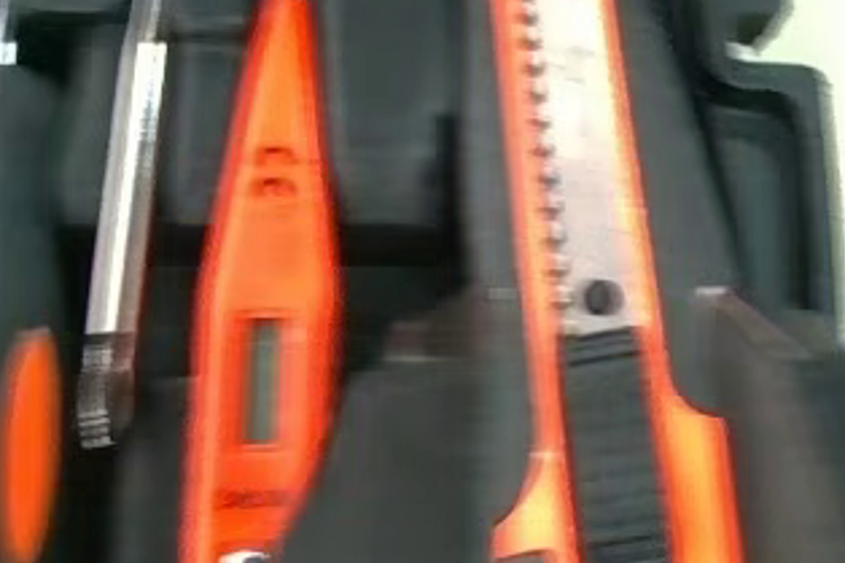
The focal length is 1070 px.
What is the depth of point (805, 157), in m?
0.154
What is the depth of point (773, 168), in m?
0.155
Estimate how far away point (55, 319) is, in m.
0.144
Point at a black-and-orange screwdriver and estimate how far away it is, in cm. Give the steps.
Position in the image: (267, 319)
Edges: (195, 321), (337, 331)
Size in pixels = sqrt((337 - 195)^2 + (331 - 321)^2) = 142 px
True size ≈ 1.9 cm
Distance = focal length * true size / size in pixels = 1070 * 1.9 / 142 = 14.3 cm
